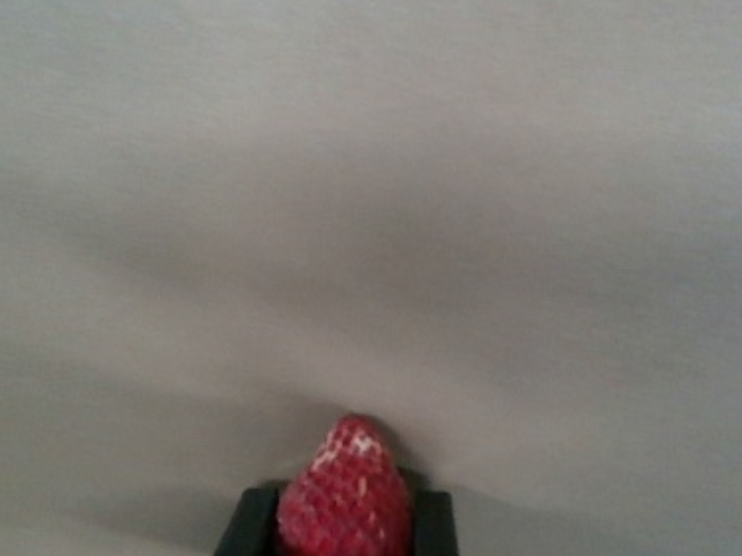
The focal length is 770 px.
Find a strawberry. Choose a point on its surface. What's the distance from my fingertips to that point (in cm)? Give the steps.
Where the fingertips would meet: at (350, 537), depth ≈ 16.4 cm
Strawberry: at (345, 517), depth ≈ 14.1 cm
Forward = object depth − fingertip depth = 14.1 − 16.4 = -2.3 cm
Right of the fingertips ≈ 0.1 cm
Down from the fingertips ≈ -1.2 cm
Straight-line distance = √(forward² + right² + down²) = √((-2.3)² + 0.1² + (-1.2)²) = 2.6 cm
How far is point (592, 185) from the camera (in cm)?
14.5
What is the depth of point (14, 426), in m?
0.16
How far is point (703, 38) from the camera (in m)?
0.14
